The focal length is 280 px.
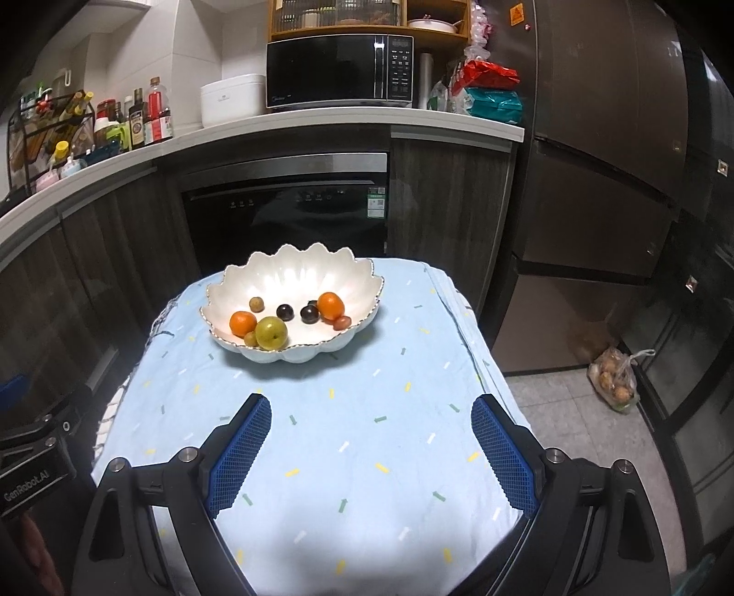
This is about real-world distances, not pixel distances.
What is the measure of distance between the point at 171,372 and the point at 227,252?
510 mm

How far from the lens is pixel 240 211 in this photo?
0.678 meters

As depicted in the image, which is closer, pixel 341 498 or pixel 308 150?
pixel 341 498

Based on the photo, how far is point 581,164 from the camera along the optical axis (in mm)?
483

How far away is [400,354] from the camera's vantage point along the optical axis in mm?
396

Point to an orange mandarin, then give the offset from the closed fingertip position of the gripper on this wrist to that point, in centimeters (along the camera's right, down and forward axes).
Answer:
(243, 322), offset (-19.0, -2.7, 25.9)

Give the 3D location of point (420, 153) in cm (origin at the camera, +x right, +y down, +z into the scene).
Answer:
(11.8, -39.4, 59.9)

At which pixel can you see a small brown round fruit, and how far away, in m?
[256, 304], 0.448 m

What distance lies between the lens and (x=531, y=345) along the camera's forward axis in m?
0.845

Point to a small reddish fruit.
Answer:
(342, 323)

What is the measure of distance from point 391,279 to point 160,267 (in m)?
0.643

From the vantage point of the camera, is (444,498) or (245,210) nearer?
(444,498)

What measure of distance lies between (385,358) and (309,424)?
0.459 ft

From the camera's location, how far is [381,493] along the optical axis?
0.240 m

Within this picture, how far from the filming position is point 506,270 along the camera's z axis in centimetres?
73.7

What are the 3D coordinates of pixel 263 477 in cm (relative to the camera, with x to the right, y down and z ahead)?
(-11.4, 17.0, 24.6)

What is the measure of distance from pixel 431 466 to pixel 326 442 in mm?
116

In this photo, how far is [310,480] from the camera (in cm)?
24.9

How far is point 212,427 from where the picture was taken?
288 millimetres

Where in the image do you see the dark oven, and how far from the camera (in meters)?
(285, 216), 0.698 meters

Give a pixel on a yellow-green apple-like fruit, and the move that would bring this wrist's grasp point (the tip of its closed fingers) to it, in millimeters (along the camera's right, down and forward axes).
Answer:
(271,333), offset (-138, -12, 240)

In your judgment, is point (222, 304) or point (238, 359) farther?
point (222, 304)
